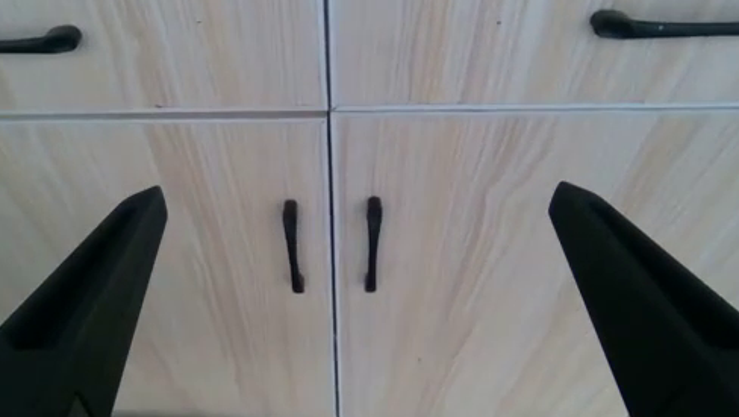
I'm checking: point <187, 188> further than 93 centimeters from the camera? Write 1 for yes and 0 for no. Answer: 0
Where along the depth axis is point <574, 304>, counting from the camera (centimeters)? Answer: about 57.3 centimeters
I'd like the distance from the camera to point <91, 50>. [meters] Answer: about 0.305 meters
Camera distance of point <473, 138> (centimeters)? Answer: about 38.9 centimeters
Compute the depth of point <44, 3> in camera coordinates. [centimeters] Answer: about 28.1 centimeters
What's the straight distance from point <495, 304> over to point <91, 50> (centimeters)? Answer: about 45.8 centimeters
